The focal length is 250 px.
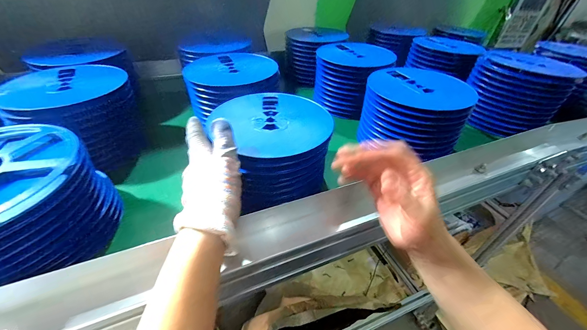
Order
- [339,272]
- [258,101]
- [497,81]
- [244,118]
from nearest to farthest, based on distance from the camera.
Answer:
[244,118]
[258,101]
[497,81]
[339,272]

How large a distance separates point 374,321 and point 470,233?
1.113 metres

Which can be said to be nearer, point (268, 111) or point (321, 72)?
point (268, 111)

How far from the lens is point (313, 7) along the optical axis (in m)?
0.830

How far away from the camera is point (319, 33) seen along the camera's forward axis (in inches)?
27.94

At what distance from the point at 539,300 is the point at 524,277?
0.475 feet

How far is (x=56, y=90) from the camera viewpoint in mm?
393

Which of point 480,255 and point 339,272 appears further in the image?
point 480,255

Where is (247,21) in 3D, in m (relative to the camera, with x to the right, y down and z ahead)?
(-0.149, -0.467, 0.827)

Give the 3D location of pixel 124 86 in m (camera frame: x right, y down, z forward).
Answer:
(-0.287, -0.133, 0.431)

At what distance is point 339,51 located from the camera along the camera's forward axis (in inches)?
23.31

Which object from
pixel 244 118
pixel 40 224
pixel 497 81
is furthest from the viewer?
pixel 497 81

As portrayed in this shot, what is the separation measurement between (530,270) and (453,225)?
58.3cm

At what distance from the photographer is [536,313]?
146.2 cm

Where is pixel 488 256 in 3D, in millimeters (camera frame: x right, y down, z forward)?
(1391, 650, 1811)

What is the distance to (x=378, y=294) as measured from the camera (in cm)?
142.3

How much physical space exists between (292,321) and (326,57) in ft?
2.362

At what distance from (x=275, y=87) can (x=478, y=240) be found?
1.827 metres

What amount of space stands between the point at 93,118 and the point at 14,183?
0.179 m

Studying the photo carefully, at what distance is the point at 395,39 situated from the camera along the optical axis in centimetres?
78.1

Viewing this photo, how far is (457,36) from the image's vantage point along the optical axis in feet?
3.048

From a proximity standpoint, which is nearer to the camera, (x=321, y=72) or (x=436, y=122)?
(x=436, y=122)

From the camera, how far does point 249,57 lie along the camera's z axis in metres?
0.525
